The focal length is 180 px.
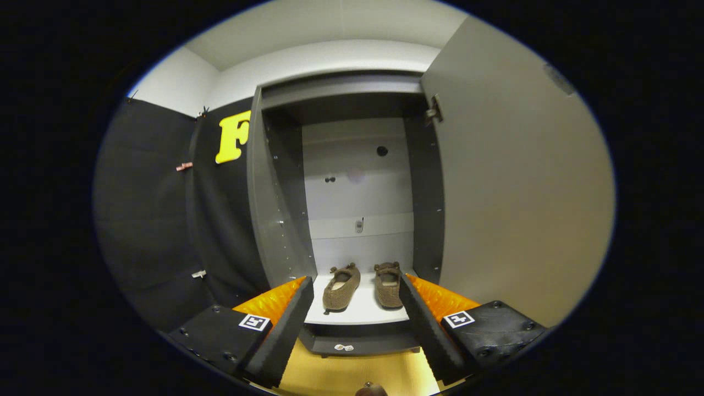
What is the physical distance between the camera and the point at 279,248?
336mm

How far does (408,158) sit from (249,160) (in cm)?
44.3

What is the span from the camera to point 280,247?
34.2cm

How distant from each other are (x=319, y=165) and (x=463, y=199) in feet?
1.426

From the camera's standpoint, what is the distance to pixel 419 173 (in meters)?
0.436

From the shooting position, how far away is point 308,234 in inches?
21.52

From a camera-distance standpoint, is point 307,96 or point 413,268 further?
point 413,268

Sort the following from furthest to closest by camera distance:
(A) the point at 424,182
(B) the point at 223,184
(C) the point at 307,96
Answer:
(B) the point at 223,184 > (A) the point at 424,182 > (C) the point at 307,96

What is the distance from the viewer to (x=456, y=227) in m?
0.265

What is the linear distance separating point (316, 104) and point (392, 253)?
21.13 inches

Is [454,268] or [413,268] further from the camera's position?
[413,268]

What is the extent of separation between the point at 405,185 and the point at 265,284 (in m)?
0.805

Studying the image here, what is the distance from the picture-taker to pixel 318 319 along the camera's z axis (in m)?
0.322

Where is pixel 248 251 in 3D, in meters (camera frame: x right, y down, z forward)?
(-0.501, 0.247, 0.704)

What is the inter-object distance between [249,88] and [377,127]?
824 mm

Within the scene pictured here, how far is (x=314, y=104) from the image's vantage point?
312mm

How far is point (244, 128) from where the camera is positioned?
0.662 metres

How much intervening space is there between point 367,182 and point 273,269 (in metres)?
0.383

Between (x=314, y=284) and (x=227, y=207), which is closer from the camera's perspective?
(x=314, y=284)

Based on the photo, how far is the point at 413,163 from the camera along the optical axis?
1.585 ft

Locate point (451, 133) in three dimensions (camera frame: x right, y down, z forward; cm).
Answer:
(15.0, -13.0, 23.5)

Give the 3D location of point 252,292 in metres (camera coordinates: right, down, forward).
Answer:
(-0.539, 0.521, 0.713)

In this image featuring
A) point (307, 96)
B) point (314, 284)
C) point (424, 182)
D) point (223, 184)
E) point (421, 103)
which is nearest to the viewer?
point (307, 96)
